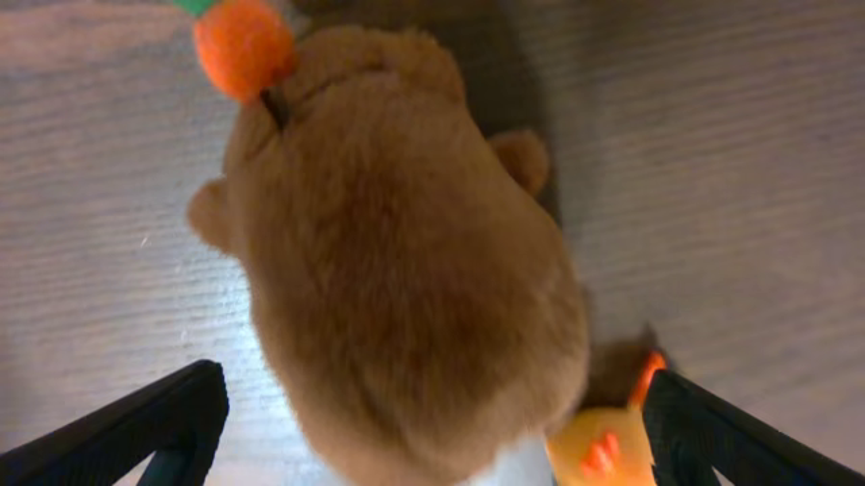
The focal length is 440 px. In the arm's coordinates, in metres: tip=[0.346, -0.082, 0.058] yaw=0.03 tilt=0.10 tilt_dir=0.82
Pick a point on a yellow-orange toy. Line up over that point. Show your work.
Yellow-orange toy: at (599, 451)
Where the gripper would land: (427, 402)
Gap right in the picture ≈ 0.067 m
Gap up in the picture ≈ -0.064 m
Picture right, in the arm's axes = (cos(yaw), sin(yaw)) = (cos(0.03), sin(0.03)) = (1.000, 0.030)
Picture up, in the arm's axes = (-sin(yaw), cos(yaw)) = (-0.030, 1.000)
Move = gap right × picture right + gap up × picture up = 0.067 × (1.000, 0.030) + (-0.064) × (-0.030, 1.000) = (0.069, -0.062) m
Goal = tip + move = (0.346, -0.082) + (0.069, -0.062) = (0.415, -0.144) m
Length of the move = √(0.069² + (-0.062)²) = 0.093 m
Already lined up (within 0.02 m)? 0.093 ≥ 0.02, so no
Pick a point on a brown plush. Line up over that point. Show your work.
Brown plush: at (353, 223)
Where the gripper would land: (427, 402)
Gap right in the picture ≈ -0.014 m
Gap up in the picture ≈ 0.037 m
Picture right, in the arm's axes = (cos(yaw), sin(yaw)) = (cos(0.03), sin(0.03)) = (1.000, 0.030)
Picture up, in the arm's axes = (-sin(yaw), cos(yaw)) = (-0.030, 1.000)
Move = gap right × picture right + gap up × picture up = -0.014 × (1.000, 0.030) + 0.037 × (-0.030, 1.000) = (-0.015, 0.037) m
Goal = tip + move = (0.346, -0.082) + (-0.015, 0.037) = (0.331, -0.045) m
Length of the move = √((-0.015)² + 0.037²) = 0.040 m
Already lined up (within 0.02 m)? 0.040 ≥ 0.02, so no
